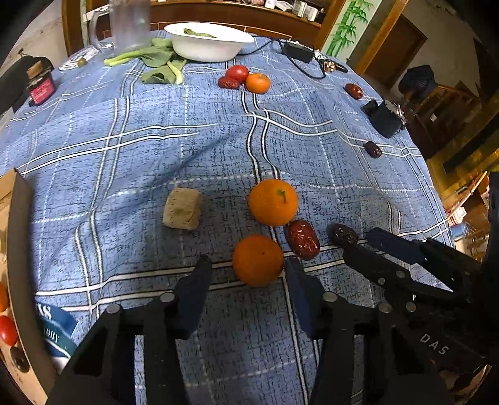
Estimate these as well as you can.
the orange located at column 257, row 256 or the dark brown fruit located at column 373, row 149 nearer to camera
Looks like the orange.
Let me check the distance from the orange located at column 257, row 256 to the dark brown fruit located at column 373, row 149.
About 0.230 m apart.
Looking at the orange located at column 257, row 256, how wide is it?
Roughly 0.033 m.
